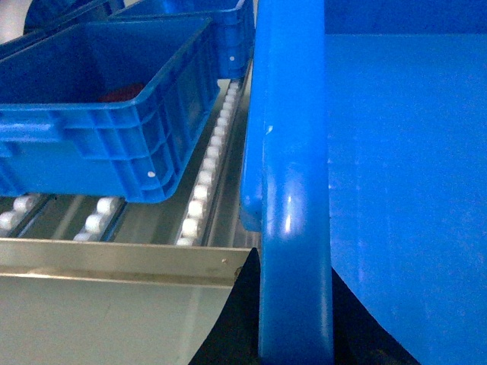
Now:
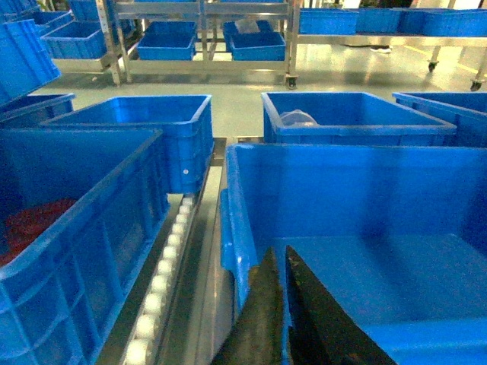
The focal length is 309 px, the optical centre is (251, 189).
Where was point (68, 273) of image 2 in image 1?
[162, 114]
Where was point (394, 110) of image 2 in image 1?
out of view
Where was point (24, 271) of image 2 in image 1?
[144, 102]
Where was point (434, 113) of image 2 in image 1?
out of view
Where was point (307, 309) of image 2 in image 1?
on the gripper
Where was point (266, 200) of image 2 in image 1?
hidden
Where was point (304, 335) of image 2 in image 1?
on the gripper
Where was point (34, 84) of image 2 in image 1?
out of view
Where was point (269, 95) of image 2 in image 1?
out of view
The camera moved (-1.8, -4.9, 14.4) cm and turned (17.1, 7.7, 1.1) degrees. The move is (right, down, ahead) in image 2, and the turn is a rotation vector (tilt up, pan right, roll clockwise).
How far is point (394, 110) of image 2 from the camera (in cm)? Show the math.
In image 1: out of view, so can't triangulate
Depth by eye ≈ 80.5 cm
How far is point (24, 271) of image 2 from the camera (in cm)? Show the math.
In image 1: (144, 102)
Lens distortion: small
Corrected for the turn = (144, 102) rotated by (-17.1, -7.7, -1.1) degrees = (99, 197)
Parallax in x = 99 - 24 = 75 px
Pixels from centre = 99 - 251 = -152 px
Depth = (focal length · move right - pixels from centre · move ahead) / parallax = (309 · (-1.8) - (-152) · 14.4) / 75 = (-556.2 - (-2188.8)) / 75 = 1632.6 / 75 = 21.8 cm
